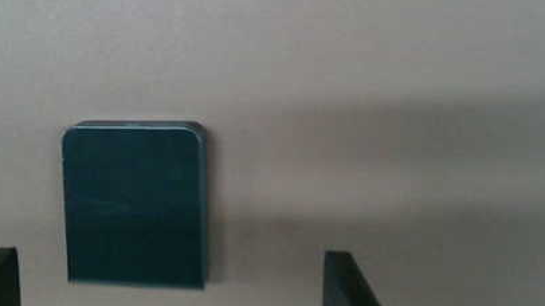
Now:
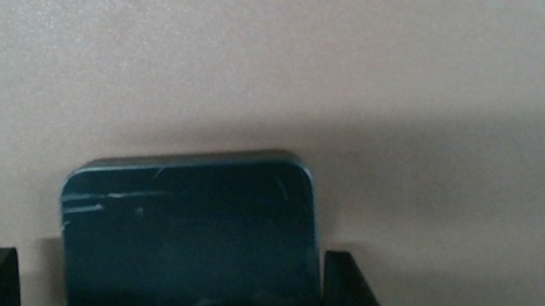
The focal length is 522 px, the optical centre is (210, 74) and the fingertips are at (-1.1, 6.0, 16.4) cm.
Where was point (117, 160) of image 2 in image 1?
[109, 121]
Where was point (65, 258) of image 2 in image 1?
[64, 195]
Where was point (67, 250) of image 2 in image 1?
[66, 189]
